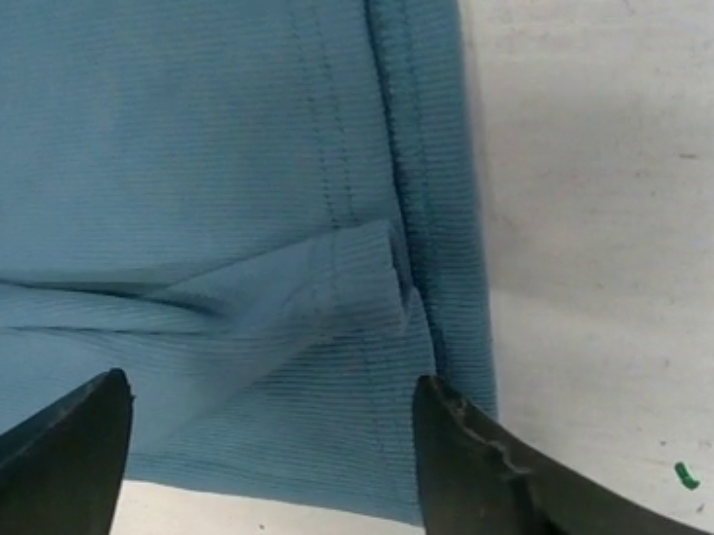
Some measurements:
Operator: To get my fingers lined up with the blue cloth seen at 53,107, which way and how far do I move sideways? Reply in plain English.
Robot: Measured sideways from the fingers, the position of the blue cloth seen at 53,107 is 0.058 meters to the left.
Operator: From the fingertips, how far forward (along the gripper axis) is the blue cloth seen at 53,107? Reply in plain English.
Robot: Projected onto the approach axis, the distance from the fingertips to the blue cloth seen at 53,107 comes to 0.081 meters.
